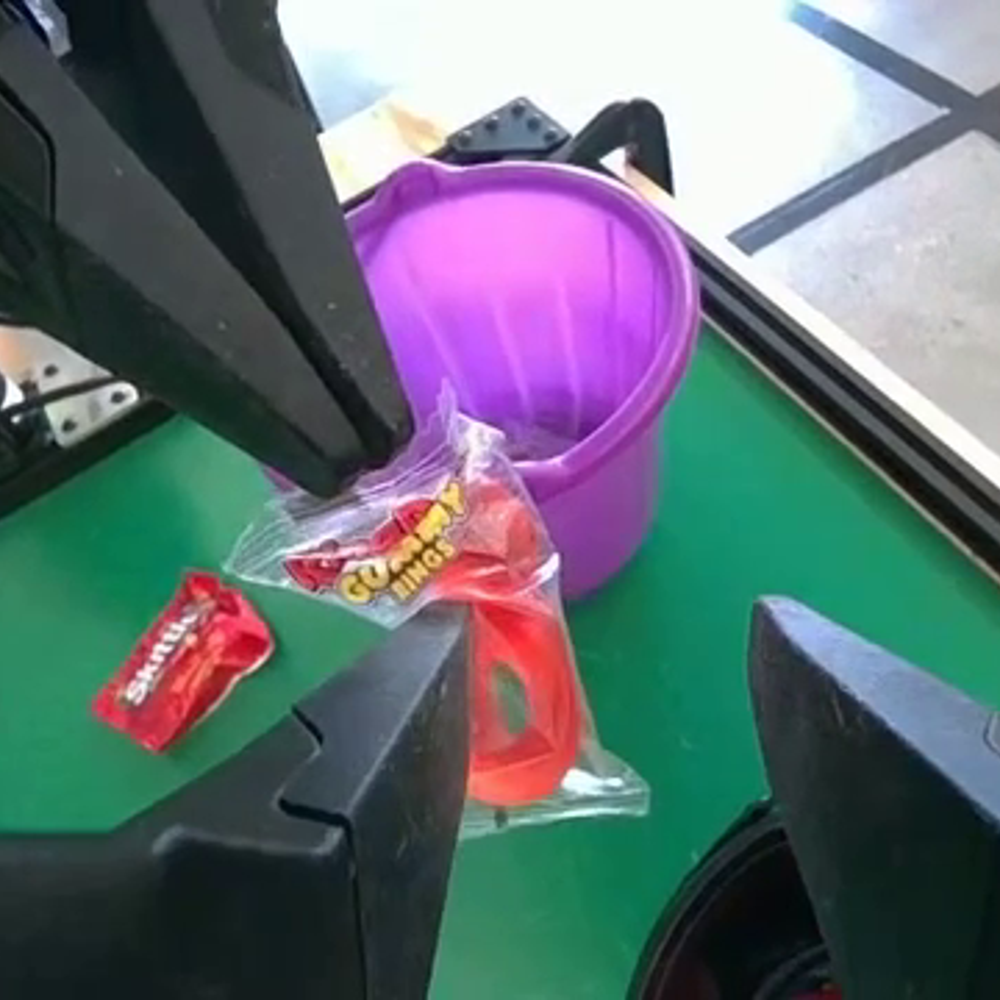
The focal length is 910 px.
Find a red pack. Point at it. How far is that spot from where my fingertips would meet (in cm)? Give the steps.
Where the fingertips would meet: pixel (636, 648), depth ≈ 10.9 cm
Red pack: pixel (204, 648), depth ≈ 41.0 cm
Ahead = object depth − fingertip depth = 41.0 − 10.9 = 30.1 cm
Right of the fingertips ≈ -16.7 cm
Down from the fingertips ≈ 5.2 cm
Straight-line distance = √(ahead² + right² + down²) = √(30.1² + (-16.7)² + 5.2²) = 34.8 cm
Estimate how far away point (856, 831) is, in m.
0.08
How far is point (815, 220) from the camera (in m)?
1.68
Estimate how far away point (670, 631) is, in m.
0.38
